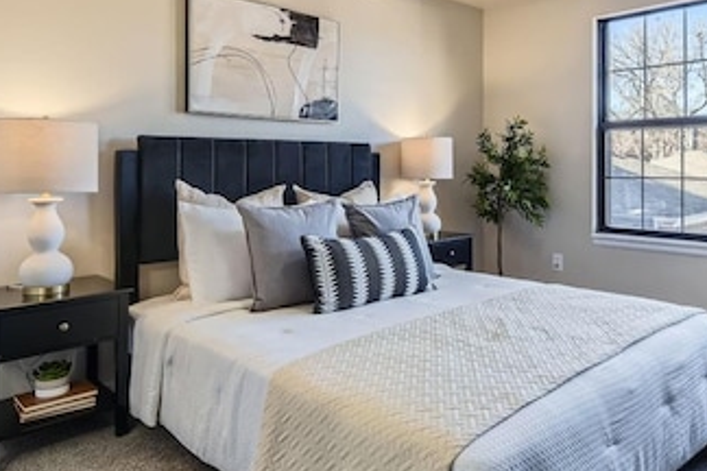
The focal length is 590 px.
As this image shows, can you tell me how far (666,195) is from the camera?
3.76m

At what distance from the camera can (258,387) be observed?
6.40 feet

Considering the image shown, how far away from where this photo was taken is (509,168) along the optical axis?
4.26 m

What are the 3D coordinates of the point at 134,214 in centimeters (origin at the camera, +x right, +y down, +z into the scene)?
(-102, -12, 295)

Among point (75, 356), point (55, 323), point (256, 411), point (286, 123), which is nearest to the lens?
point (256, 411)

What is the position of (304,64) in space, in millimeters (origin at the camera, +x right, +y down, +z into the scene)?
(-277, -1038, 3500)

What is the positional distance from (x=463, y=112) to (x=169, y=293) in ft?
8.44

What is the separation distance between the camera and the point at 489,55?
4.56 meters

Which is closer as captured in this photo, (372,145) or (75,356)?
(75,356)

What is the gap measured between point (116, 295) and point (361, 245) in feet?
3.38

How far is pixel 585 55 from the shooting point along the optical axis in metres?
3.94

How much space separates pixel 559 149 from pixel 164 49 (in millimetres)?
2750

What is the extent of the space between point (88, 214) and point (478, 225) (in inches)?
113

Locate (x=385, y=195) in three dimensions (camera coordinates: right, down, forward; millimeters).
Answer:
(242, -296, 4091)

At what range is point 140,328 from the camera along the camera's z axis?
265 centimetres

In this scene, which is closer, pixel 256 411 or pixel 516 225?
pixel 256 411

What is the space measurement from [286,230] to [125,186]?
2.76 ft

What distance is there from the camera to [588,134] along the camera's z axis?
4009 millimetres

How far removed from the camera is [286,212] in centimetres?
275

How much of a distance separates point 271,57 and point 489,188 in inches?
75.7

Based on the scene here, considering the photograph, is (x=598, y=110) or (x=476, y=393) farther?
(x=598, y=110)

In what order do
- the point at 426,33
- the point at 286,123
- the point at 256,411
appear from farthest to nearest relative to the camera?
the point at 426,33 → the point at 286,123 → the point at 256,411

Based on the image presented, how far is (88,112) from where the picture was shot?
2.88 m
